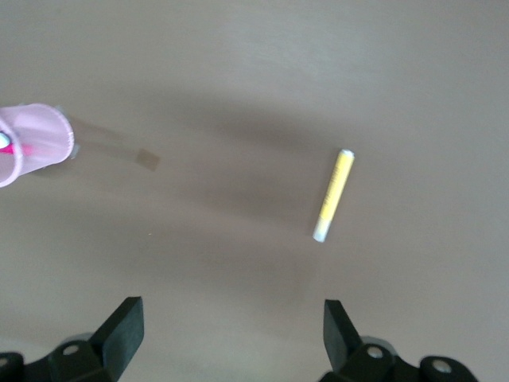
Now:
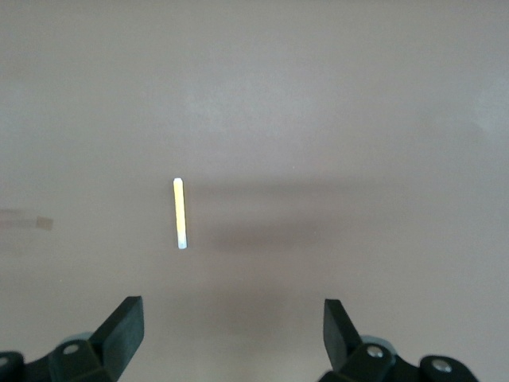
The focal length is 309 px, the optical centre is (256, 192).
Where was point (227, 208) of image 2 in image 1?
[393, 207]
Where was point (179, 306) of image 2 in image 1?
[284, 301]
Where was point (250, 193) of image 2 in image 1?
[433, 197]
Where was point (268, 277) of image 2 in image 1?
[405, 298]
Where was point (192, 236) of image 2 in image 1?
[333, 228]
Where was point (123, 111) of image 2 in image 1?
[307, 30]
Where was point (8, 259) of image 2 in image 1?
[91, 191]
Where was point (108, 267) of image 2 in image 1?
[214, 236]
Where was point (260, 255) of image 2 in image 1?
[407, 273]
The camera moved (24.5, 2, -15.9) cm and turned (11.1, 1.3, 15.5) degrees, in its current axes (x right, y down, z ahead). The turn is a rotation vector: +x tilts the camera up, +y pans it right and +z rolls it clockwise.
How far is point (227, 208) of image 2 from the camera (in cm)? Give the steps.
Same point in image 1: (393, 207)
Lens distortion: small
Without the rotation = (393, 207) rotated by (-11.1, -1.3, -15.5) degrees = (394, 230)
Parallax in x = 394 - 227 = 167 px
Pixels from centre = 394 - 256 = 138 px
Depth = (focal length * move right - pixels from centre * move ahead) / parallax = (309 * 24.5 - 138 * (-15.9)) / 167 = (7570.5 - (-2194.2)) / 167 = 9764.7 / 167 = 58.5 cm
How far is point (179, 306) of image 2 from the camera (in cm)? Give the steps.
Same point in image 1: (284, 301)
Lens distortion: small
Without the rotation = (284, 301) rotated by (-11.1, -1.3, -15.5) degrees = (318, 361)
Parallax in x = 318 - 179 = 139 px
Pixels from centre = 318 - 256 = 62 px
Depth = (focal length * move right - pixels from centre * move ahead) / parallax = (309 * 24.5 - 62 * (-15.9)) / 139 = (7570.5 - (-985.8)) / 139 = 8556.3 / 139 = 61.6 cm
